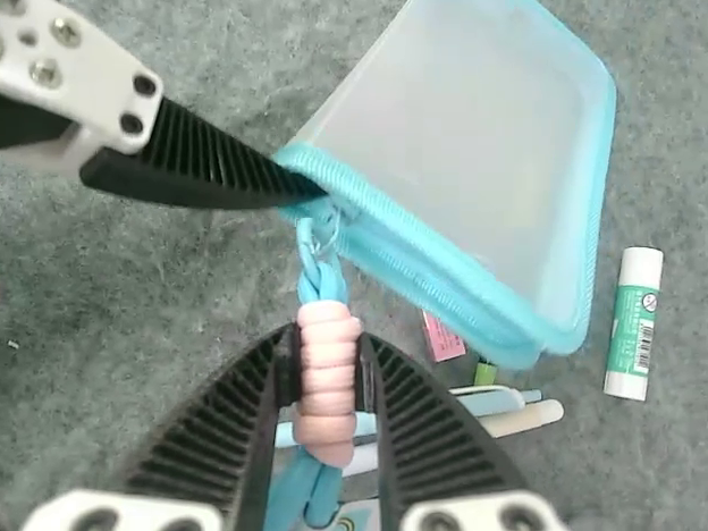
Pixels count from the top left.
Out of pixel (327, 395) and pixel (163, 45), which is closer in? Going with pixel (327, 395).
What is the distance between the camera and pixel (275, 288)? I'd estimate 25.9 cm.
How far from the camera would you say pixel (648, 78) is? I'd estimate 31.8 cm.
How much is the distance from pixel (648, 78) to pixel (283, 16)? Straight line: 22.7 cm.
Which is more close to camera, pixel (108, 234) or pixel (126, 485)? That would be pixel (126, 485).
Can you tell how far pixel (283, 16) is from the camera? Roughly 28.4 cm from the viewpoint.
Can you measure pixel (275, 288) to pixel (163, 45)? Best guess: 14.1 cm.
